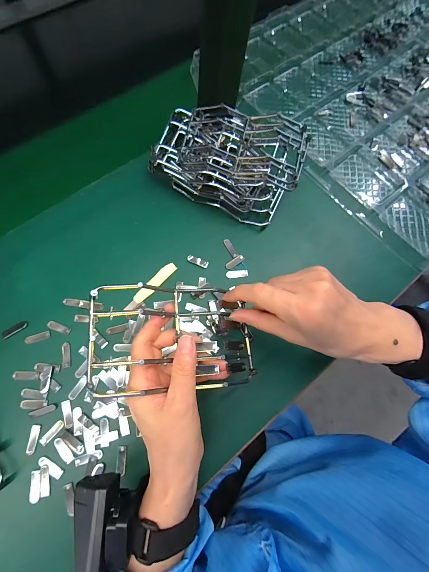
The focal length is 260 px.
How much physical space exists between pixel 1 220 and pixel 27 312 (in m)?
0.187

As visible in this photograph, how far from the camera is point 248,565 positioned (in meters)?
0.192

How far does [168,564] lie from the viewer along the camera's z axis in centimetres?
19.6

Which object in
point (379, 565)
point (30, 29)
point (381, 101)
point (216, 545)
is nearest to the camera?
point (379, 565)

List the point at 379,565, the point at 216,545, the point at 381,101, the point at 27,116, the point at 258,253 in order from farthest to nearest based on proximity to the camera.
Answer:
1. the point at 27,116
2. the point at 381,101
3. the point at 258,253
4. the point at 216,545
5. the point at 379,565

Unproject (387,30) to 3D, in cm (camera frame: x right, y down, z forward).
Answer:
(31.8, -47.6, 53.6)

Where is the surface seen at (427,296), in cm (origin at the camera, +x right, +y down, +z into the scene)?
(93.7, 5.4, 125.5)

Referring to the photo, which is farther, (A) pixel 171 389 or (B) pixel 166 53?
(B) pixel 166 53

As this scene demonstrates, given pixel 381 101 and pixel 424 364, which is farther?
pixel 381 101

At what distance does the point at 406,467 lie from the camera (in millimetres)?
213

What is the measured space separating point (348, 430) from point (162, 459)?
3.338ft

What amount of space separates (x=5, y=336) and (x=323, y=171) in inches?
18.80

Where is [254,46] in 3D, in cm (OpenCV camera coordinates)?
(6.9, -43.4, 50.0)

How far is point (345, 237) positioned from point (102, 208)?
1.112 feet

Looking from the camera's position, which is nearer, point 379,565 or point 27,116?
point 379,565

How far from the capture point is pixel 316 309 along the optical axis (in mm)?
201

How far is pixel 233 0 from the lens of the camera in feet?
0.954

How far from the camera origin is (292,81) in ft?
1.539

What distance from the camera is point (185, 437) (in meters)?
0.195

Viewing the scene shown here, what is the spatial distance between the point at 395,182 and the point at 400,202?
0.033 metres

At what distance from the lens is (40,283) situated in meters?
0.315

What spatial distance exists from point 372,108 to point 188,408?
549 mm

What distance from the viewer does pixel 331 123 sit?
1.461 feet
